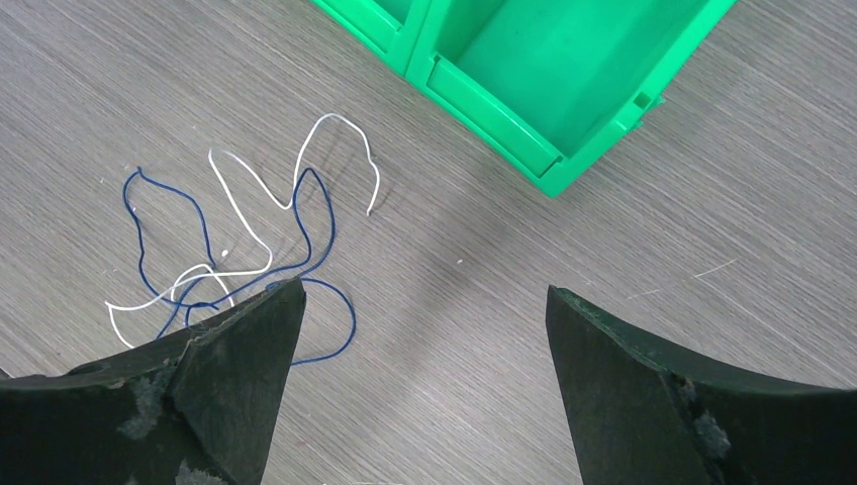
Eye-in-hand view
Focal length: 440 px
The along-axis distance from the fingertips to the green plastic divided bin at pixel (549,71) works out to 193 millimeters.
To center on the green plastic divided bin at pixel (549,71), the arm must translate right.
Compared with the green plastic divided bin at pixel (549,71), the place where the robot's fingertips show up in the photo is lower.
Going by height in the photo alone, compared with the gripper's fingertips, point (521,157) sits higher.
